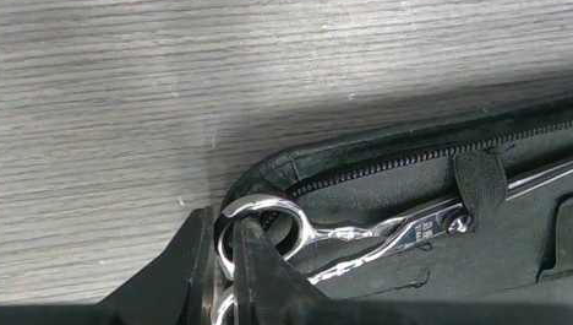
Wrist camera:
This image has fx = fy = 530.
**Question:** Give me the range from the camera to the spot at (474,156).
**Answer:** 171 millimeters

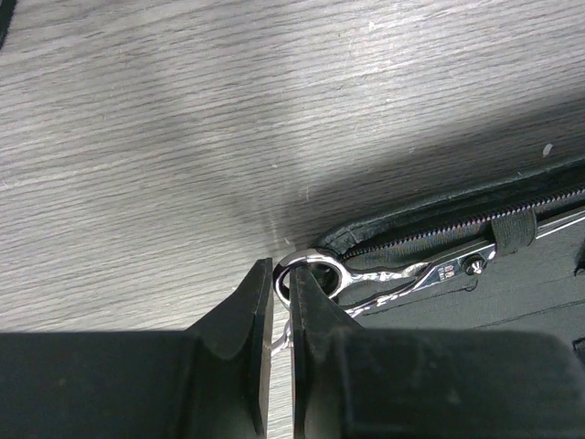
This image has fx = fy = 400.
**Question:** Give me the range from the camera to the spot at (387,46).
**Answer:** 128 millimeters

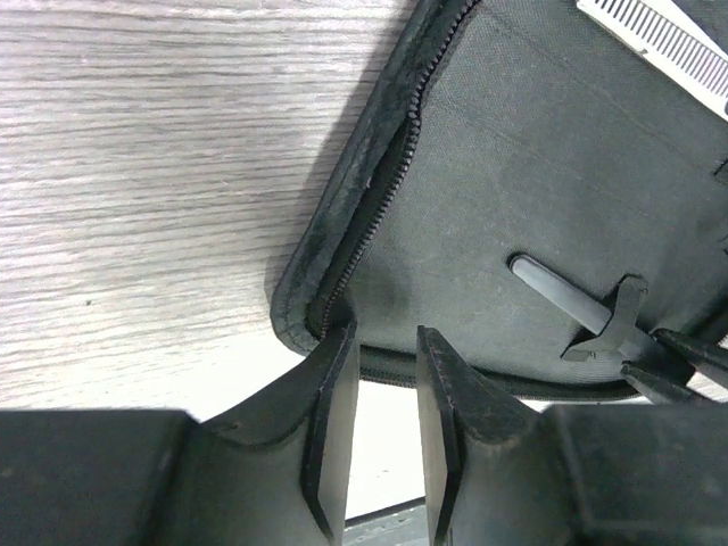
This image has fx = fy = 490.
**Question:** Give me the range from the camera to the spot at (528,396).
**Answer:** 200 millimeters

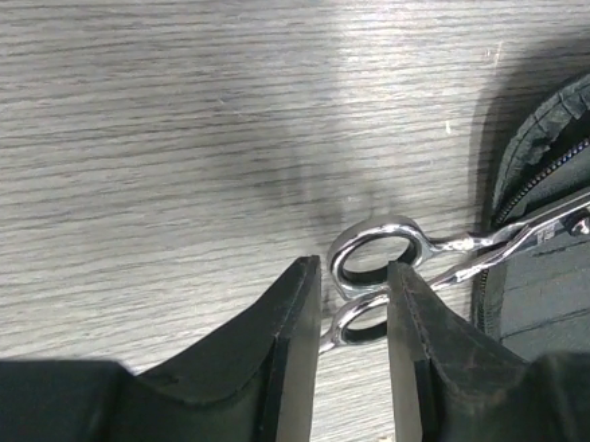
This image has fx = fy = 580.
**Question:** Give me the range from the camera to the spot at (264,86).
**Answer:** 135 millimeters

